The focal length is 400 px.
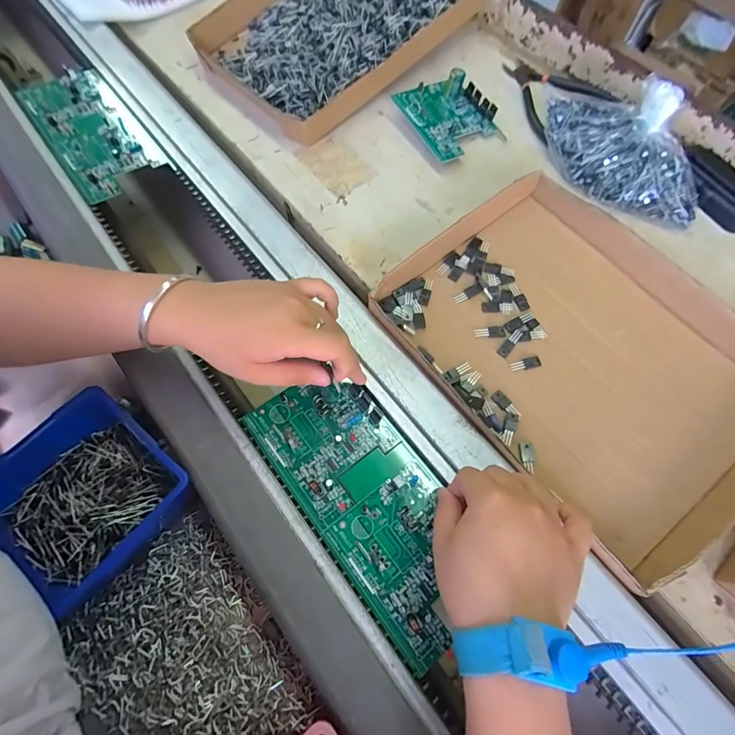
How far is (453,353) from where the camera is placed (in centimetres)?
35.8

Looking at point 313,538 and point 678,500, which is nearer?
point 313,538

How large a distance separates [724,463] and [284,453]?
1.174 feet

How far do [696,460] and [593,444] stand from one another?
0.08 meters

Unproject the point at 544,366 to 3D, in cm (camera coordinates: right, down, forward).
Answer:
(15.8, -0.1, 35.6)

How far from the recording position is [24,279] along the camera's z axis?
0.894 feet

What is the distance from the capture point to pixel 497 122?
47.5 cm

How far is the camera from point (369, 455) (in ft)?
1.04

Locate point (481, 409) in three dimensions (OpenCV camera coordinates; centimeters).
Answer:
(9.6, 3.6, 33.7)

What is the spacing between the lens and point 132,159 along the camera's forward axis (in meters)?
0.45

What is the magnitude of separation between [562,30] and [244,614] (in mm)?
718

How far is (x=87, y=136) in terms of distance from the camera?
0.46 meters

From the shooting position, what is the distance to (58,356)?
301mm

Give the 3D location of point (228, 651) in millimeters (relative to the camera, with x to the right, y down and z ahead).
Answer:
(-101, 208, 291)

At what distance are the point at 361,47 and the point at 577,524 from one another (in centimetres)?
56.0

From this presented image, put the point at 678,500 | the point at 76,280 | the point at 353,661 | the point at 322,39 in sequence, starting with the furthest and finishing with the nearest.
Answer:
1. the point at 322,39
2. the point at 678,500
3. the point at 76,280
4. the point at 353,661

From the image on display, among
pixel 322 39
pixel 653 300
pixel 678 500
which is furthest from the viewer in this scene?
pixel 322 39

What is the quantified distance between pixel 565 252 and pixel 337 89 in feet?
1.07

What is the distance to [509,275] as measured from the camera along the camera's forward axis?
38.5 centimetres

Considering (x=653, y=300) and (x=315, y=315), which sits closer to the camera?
(x=315, y=315)

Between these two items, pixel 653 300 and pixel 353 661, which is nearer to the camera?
pixel 353 661

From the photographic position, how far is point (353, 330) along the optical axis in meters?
0.35

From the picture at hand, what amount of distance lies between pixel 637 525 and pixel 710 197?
355 millimetres
